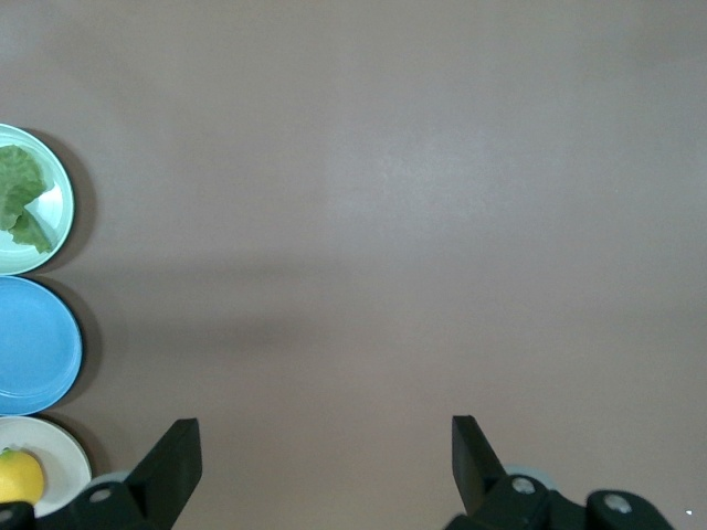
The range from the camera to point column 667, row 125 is 59.5 centimeters.
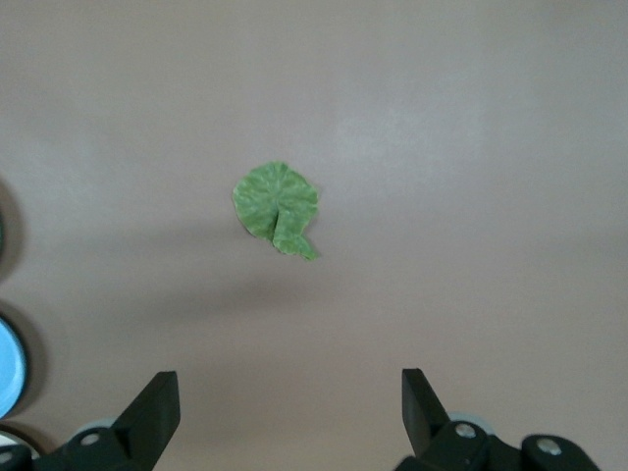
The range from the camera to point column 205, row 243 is 53.9 centimeters.
